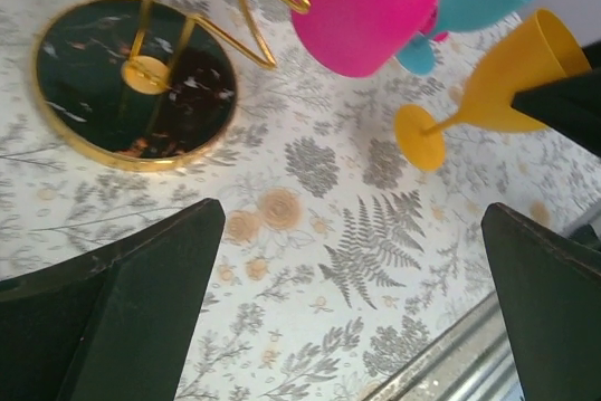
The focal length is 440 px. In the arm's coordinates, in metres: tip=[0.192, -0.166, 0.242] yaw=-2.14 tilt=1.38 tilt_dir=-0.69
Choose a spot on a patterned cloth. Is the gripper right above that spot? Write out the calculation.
Patterned cloth: pixel (351, 259)
Where the gripper would land: (183, 296)
Offset right in the image ≈ 0.148 m
Offset up in the image ≈ 0.046 m
Image right, in the arm's axes = (cos(yaw), sin(yaw)) = (cos(-2.14), sin(-2.14)) = (-0.539, -0.842)
Image up, in the arm's axes = (-sin(yaw), cos(yaw)) = (0.842, -0.539)
Move = offset right × image right + offset up × image up = 0.148 × (-0.539, -0.842) + 0.046 × (0.842, -0.539) = (-0.041, -0.149) m
New position = tip + move = (0.192, -0.166) + (-0.041, -0.149) = (0.151, -0.315) m
Length of the move = √((-0.041)² + (-0.149)²) = 0.155 m
Lined up (within 0.02 m)? 0.155 ≥ 0.02, so no
